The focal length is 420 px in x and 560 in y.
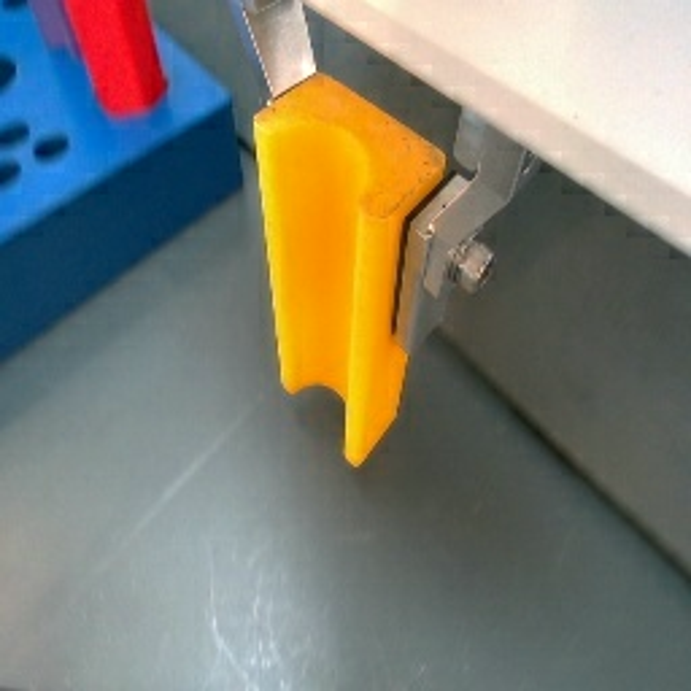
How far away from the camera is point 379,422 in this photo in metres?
0.172

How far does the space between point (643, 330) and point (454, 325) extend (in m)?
0.084

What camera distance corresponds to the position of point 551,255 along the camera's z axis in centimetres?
20.0

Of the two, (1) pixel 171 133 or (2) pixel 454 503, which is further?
(1) pixel 171 133

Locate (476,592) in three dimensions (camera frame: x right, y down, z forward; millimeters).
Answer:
(60, 80, 180)

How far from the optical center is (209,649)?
0.169 m

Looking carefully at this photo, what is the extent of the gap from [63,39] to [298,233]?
0.242 m

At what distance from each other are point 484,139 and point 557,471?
0.503ft

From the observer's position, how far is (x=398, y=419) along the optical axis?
0.216 metres

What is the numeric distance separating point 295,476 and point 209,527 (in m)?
0.042

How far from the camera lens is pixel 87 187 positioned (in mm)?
216

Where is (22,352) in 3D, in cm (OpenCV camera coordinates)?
(-17.3, 0.3, 23.0)

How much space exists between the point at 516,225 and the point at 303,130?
131 millimetres

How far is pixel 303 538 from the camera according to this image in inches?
7.43

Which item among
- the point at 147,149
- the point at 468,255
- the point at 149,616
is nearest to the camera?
the point at 468,255

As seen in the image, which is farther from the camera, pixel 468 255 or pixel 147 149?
pixel 147 149

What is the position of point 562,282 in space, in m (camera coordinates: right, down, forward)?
(0.107, -0.023, 0.198)

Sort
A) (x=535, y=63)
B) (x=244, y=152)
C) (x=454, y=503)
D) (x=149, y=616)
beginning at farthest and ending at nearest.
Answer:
(x=244, y=152), (x=454, y=503), (x=149, y=616), (x=535, y=63)

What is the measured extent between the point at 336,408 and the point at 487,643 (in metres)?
0.103

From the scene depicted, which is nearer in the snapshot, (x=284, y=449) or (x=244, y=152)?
(x=284, y=449)

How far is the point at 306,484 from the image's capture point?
20.0 centimetres

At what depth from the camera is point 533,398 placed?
0.207m

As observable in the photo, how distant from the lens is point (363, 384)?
0.149 m
